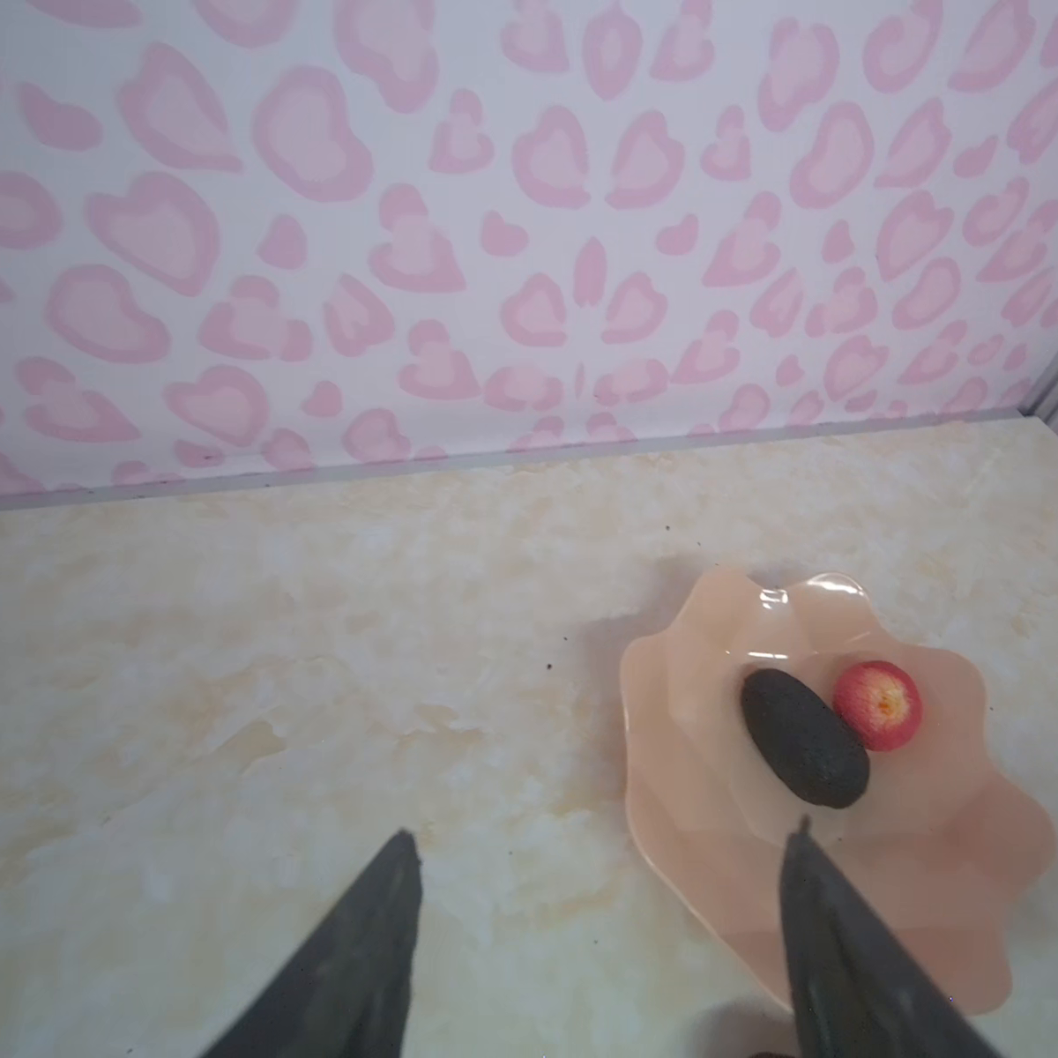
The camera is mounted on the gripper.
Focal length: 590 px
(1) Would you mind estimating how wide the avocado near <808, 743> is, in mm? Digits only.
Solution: 51
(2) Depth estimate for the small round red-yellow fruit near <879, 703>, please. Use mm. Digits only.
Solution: 371
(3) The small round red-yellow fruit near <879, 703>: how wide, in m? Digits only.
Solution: 0.047
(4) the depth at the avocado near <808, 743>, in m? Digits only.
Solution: 0.364
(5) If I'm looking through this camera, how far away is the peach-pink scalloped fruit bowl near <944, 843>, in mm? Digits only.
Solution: 354
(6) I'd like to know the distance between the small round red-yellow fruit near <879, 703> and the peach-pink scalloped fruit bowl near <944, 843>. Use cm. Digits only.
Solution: 8.2
